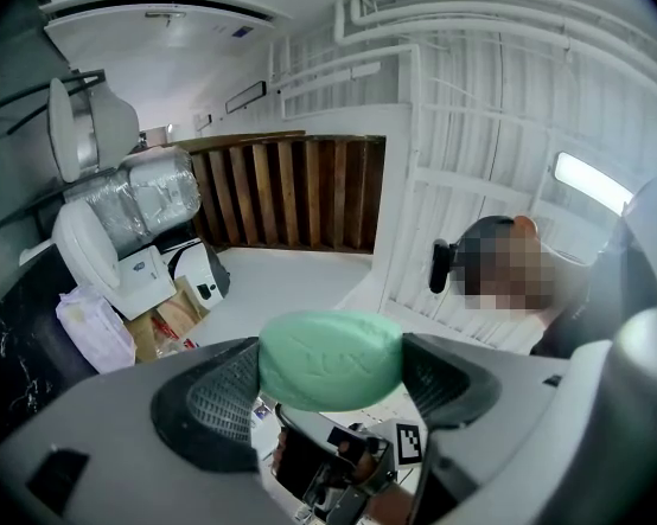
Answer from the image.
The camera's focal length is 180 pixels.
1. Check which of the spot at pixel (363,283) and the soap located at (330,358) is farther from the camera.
Given the spot at pixel (363,283) and the soap located at (330,358), the farther one from the lens is the spot at pixel (363,283).
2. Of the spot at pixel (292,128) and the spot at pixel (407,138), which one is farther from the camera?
Of the two, the spot at pixel (407,138) and the spot at pixel (292,128), the farther is the spot at pixel (292,128).
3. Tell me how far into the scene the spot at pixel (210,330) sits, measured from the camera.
The spot at pixel (210,330) sits 1.28 meters from the camera.
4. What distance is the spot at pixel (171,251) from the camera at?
The spot at pixel (171,251) appears at a camera distance of 1.15 meters.
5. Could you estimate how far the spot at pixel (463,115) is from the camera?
From the viewpoint of this photo, the spot at pixel (463,115) is 0.97 meters away.
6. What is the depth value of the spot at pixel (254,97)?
The camera is separated from the spot at pixel (254,97) by 1.77 meters.
